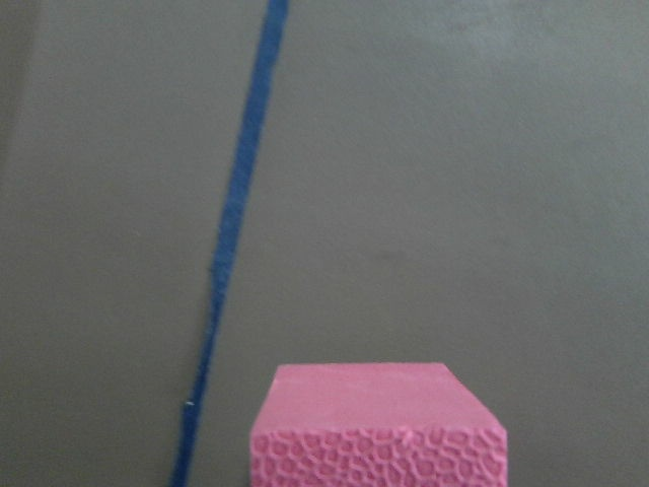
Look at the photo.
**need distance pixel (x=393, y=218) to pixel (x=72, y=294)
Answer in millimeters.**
149 mm.

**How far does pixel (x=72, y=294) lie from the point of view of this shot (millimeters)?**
214 mm.

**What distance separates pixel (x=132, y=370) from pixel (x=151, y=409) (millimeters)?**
19 mm.

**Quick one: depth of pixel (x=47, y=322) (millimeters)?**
215 mm.

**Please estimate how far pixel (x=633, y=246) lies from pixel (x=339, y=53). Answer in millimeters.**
148 mm.

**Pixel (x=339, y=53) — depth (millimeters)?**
205 mm.

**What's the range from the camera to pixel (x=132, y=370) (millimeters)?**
211 mm.

